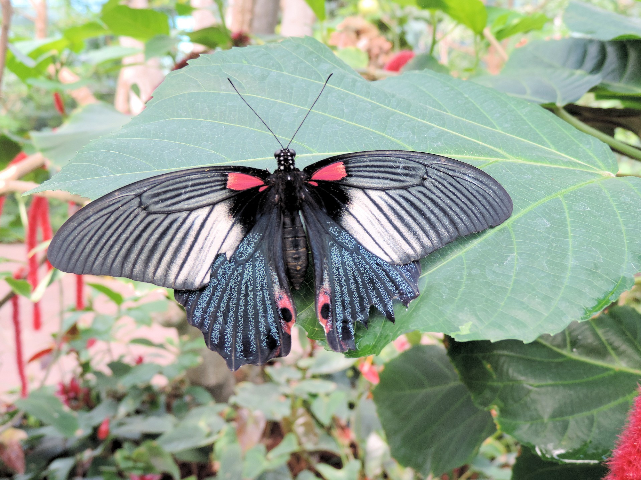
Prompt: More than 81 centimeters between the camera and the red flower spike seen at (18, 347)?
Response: no

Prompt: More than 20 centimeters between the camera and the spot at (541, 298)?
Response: no

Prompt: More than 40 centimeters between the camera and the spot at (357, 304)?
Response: no

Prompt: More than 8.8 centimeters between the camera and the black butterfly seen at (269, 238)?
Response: yes

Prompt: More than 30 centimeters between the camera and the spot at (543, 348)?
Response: no

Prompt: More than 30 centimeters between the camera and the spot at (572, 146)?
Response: no

